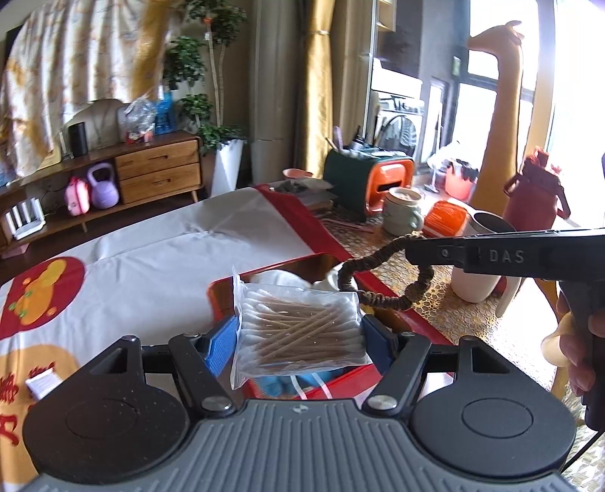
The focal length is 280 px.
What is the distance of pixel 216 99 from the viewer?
1567 millimetres

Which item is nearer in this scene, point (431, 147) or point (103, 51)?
point (103, 51)

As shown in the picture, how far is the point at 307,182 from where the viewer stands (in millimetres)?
618

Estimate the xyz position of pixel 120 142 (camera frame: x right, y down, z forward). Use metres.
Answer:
(-1.153, -0.704, 1.463)

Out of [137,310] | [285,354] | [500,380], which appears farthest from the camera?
[137,310]

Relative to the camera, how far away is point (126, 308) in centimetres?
36.7

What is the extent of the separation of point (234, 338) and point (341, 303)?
61 mm

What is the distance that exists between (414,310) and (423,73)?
7.794 feet

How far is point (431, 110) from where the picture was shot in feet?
7.23

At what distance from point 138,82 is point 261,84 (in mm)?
787

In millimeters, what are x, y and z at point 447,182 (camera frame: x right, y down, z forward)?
(1424, -666, 2399)

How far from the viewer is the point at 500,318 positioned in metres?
0.38

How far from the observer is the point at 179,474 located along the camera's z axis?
3.6 centimetres

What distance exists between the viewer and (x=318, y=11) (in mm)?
1201

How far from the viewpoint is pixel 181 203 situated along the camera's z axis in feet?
5.48

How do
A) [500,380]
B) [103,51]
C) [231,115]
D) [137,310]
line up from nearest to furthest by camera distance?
[500,380] < [137,310] < [103,51] < [231,115]

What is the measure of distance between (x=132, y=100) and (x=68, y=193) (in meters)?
0.67

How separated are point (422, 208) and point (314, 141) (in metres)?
1.25

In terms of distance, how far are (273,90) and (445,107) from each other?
6.137 feet

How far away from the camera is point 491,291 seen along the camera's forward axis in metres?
0.39

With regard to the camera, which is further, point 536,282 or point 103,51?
point 103,51

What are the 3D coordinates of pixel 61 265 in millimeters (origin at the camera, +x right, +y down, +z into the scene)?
(-490, 29, 431)

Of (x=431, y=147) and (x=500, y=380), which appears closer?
(x=500, y=380)
